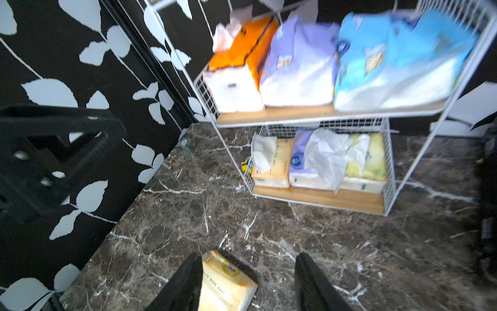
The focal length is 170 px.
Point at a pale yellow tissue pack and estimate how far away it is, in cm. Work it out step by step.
Location: (370, 183)
Edges: (360, 190), (380, 133)
Apparent span = √((380 - 360)² + (190 - 133)²) = 60 px
Physical span ≈ 13.0 cm
Distance = focal length · physical span / apparent span = 170 · 13.0 / 60 = 36.8 cm
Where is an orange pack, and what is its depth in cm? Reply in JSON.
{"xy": [247, 52], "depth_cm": 24.9}
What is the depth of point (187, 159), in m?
0.683
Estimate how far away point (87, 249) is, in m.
0.581
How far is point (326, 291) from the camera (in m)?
0.064
